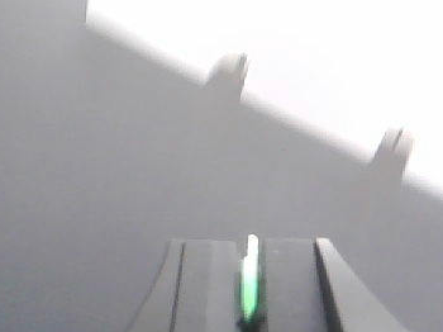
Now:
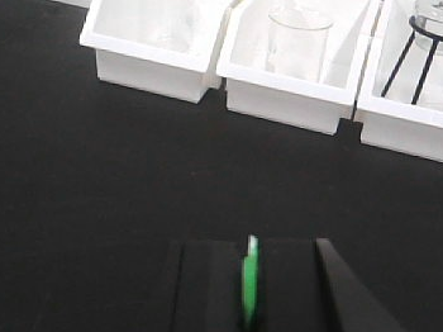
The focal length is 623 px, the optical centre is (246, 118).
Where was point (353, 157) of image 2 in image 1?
[402, 207]
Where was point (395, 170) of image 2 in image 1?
out of view
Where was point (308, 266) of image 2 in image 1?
on the gripper
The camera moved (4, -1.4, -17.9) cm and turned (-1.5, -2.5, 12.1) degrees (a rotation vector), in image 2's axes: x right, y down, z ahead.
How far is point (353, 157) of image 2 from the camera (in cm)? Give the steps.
Same point in image 1: (402, 207)
Lens distortion: small
With the camera's turn undone = (402, 207) rotated by (1.5, 2.5, -12.1) degrees = (444, 154)
Shift in x = 444 - 353 = 91 px
Pixels from centre = 444 - 246 = 198 px
Depth = (focal length * move right - pixels from centre * move ahead) / shift = (623 * 4 - 198 * (-17.9)) / 91 = (2492 - (-3544.2)) / 91 = 6036.2 / 91 = 66.3 cm
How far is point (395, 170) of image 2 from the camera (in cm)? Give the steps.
Same point in image 1: out of view, so can't triangulate
Estimated depth ≈ 65.1 cm
